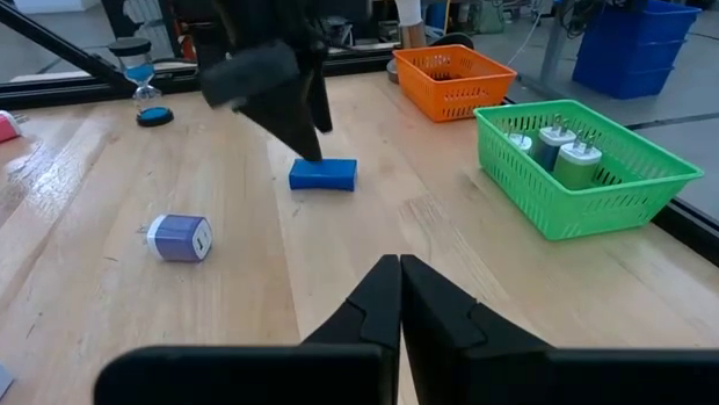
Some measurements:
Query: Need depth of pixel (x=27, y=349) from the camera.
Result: About 0.229 m.
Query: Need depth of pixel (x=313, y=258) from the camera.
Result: About 0.288 m.
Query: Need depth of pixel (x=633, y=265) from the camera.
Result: About 0.272 m.
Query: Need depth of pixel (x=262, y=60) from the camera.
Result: About 0.225 m.
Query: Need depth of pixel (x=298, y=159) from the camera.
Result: About 0.383 m.
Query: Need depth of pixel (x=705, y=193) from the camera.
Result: About 1.747 m.
